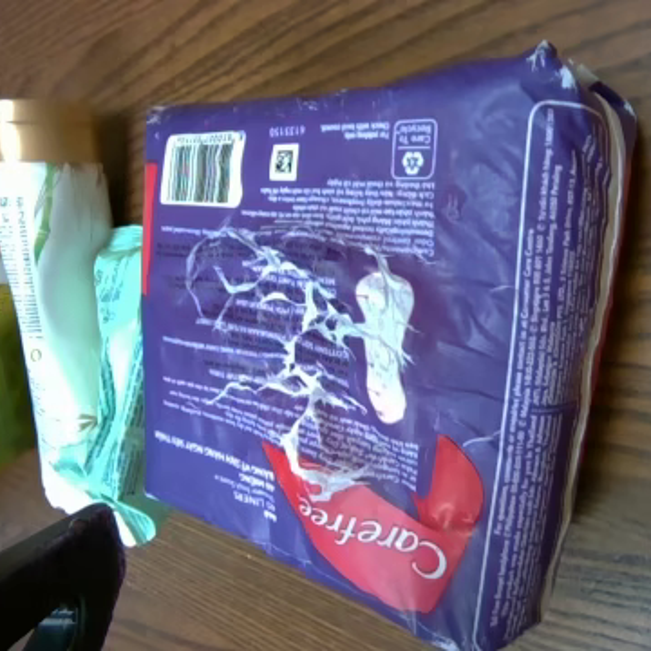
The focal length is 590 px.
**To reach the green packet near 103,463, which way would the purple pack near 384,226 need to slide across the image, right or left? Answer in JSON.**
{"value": "left"}

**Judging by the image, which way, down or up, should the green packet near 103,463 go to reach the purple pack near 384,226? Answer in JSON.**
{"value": "up"}

